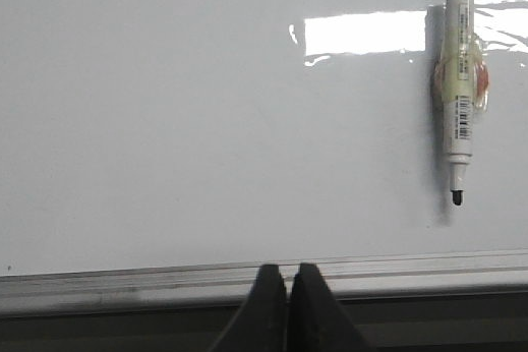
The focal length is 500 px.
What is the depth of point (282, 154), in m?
0.281
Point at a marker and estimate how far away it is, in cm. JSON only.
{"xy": [460, 85], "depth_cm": 26.3}
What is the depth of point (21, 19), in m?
0.296
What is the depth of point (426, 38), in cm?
29.7
